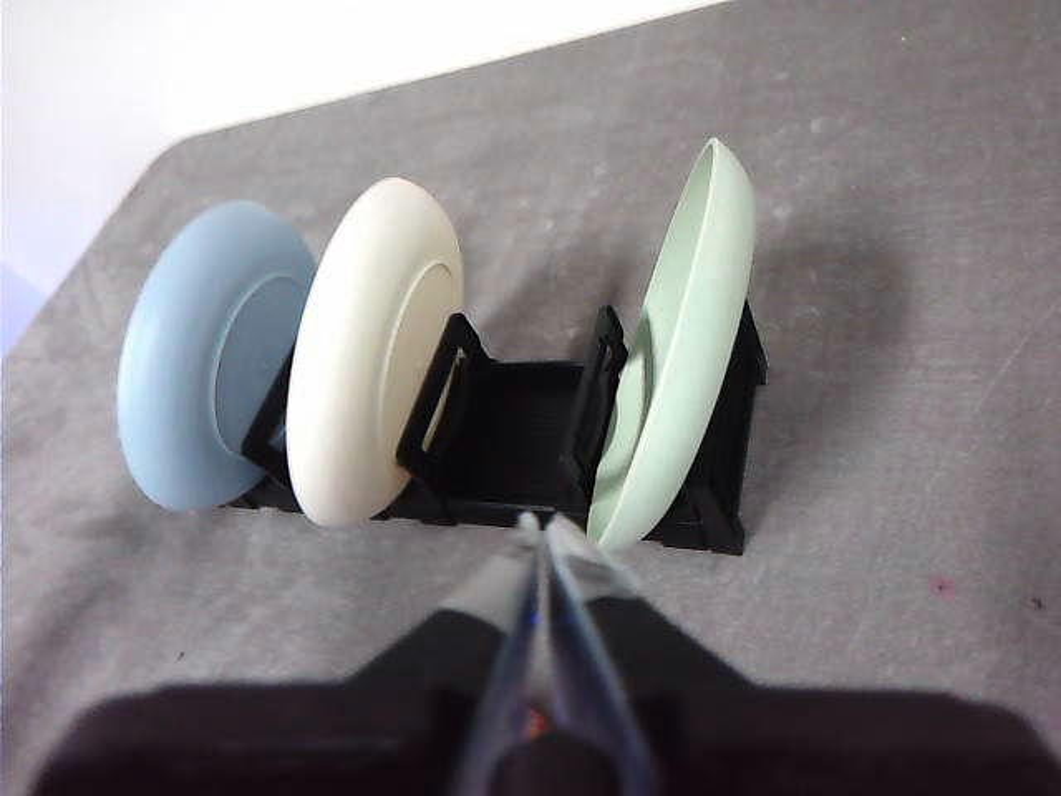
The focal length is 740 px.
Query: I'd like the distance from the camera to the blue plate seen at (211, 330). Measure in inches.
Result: 16.4in, roughly.
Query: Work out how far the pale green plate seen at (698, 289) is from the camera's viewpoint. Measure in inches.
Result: That's 10.6in.
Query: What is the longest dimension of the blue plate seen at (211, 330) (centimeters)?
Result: My estimate is 18.6cm.
